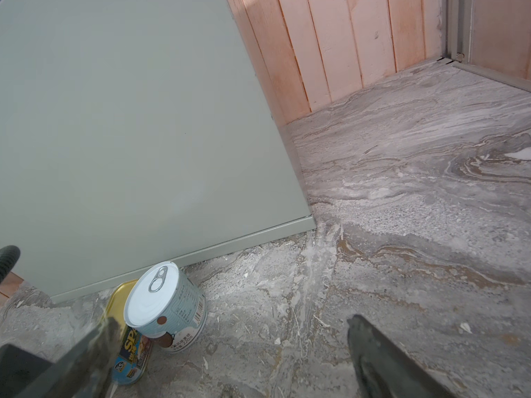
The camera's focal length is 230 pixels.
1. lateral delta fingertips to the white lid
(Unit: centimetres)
Around 8.9 cm to the left.
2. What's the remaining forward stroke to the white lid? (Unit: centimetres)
About 13.0 cm, forward only.
